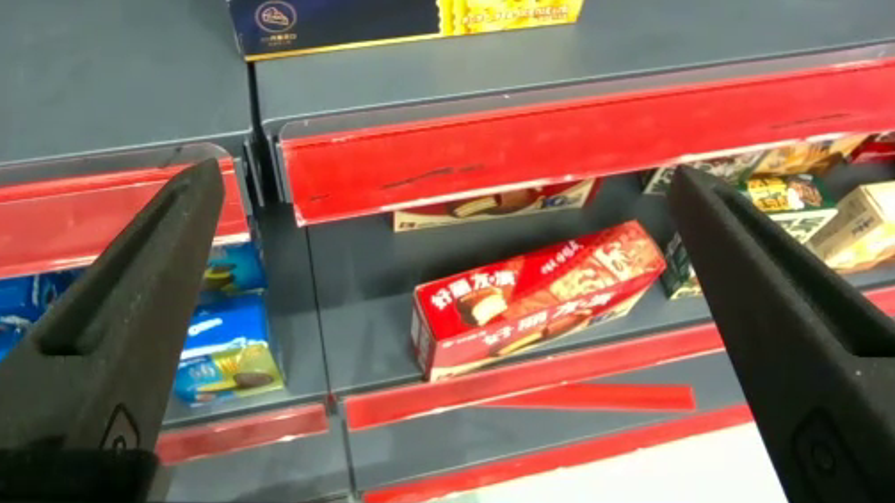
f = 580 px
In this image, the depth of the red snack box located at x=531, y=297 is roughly 48.3 cm.
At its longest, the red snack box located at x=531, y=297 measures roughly 23.2 cm.
